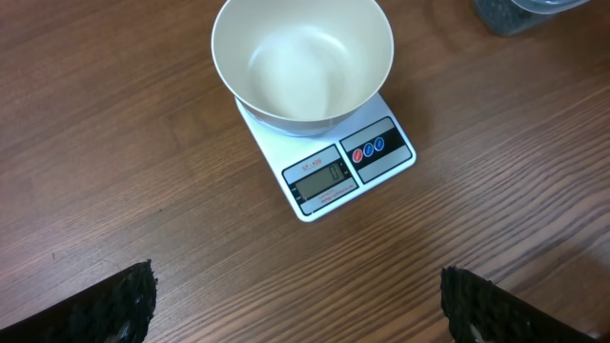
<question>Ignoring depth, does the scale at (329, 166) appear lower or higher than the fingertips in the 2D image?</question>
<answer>higher</answer>
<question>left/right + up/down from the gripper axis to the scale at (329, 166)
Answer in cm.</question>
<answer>right by 2.5 cm, down by 6.9 cm</answer>
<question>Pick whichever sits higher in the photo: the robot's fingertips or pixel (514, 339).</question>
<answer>the robot's fingertips</answer>
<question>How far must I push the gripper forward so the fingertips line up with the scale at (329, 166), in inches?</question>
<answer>9.2 in</answer>
